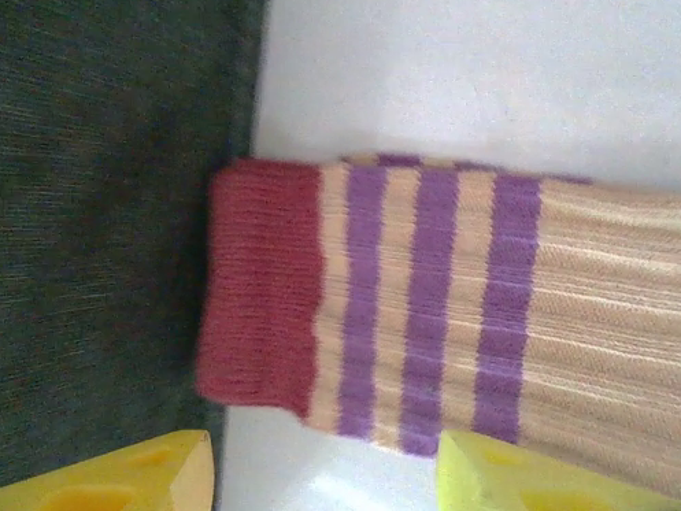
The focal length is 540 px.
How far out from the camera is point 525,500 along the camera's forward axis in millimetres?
69

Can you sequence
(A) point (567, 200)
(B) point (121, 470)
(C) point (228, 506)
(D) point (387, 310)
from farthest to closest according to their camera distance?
(C) point (228, 506), (D) point (387, 310), (A) point (567, 200), (B) point (121, 470)

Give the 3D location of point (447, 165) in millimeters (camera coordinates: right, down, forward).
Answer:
(30, -25, 152)

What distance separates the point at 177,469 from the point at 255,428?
0.407ft

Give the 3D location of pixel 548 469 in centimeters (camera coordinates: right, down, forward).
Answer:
(2.9, 3.0, 7.6)

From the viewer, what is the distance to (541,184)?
0.139m

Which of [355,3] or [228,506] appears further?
[228,506]

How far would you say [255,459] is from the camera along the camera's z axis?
7.67 inches

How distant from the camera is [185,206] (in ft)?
0.549

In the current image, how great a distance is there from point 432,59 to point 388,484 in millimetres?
130

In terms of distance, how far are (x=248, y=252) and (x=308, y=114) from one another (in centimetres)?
4.7

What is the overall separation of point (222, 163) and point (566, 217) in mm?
105

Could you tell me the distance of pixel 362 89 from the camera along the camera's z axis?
0.528 ft

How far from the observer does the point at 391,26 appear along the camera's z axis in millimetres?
155

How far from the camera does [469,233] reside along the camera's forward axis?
0.484 feet

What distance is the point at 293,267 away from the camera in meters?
0.168

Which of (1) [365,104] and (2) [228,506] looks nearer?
(1) [365,104]

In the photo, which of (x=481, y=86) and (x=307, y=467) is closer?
(x=481, y=86)

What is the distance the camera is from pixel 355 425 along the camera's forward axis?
17.0cm

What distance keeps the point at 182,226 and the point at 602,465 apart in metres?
0.137

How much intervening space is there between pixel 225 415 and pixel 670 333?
0.146 meters

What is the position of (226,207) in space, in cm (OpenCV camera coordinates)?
(-3.6, -1.5, 16.7)

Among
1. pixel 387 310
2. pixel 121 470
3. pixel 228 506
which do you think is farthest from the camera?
pixel 228 506
